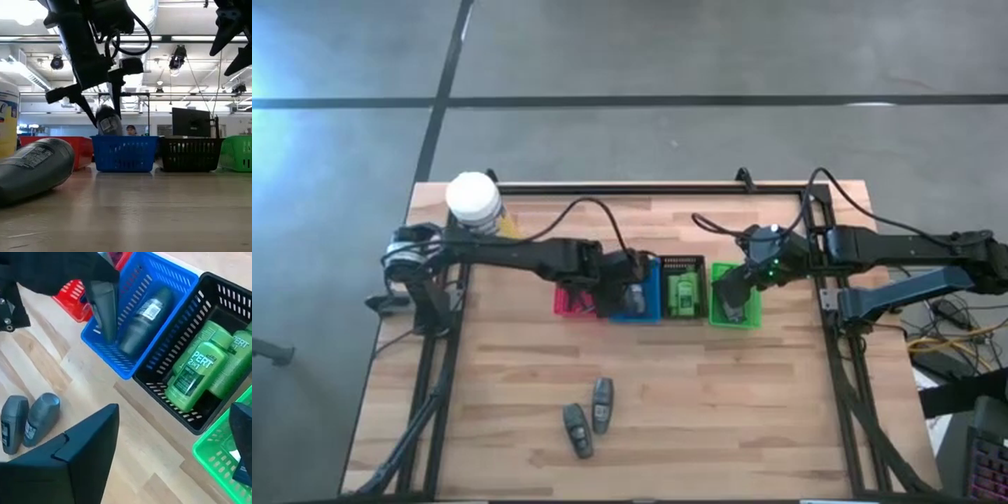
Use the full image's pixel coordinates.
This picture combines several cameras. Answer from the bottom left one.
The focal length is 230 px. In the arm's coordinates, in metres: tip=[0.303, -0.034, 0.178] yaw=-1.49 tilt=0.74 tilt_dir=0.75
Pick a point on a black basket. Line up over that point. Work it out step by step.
Black basket: pixel (250, 304)
Where the gripper would land: (244, 420)
Gap right in the image ≈ 0.021 m
Gap up in the image ≈ 0.125 m
Image right, in the arm's axes = (cos(yaw), sin(yaw)) = (cos(-1.49), sin(-1.49)) = (0.081, -0.997)
Image up, in the arm's axes = (-sin(yaw), cos(yaw)) = (0.997, 0.081)
Move = gap right · image right + gap up · image up = 0.021 · (0.081, -0.997) + 0.125 · (0.997, 0.081) = (0.126, -0.011) m
Target = tip + move = (0.303, -0.034) + (0.126, -0.011) = (0.429, -0.045) m
Length of the move = √(0.126² + (-0.011)²) = 0.126 m
Already lined up (within 0.02 m)? 0.126 ≥ 0.02, so no
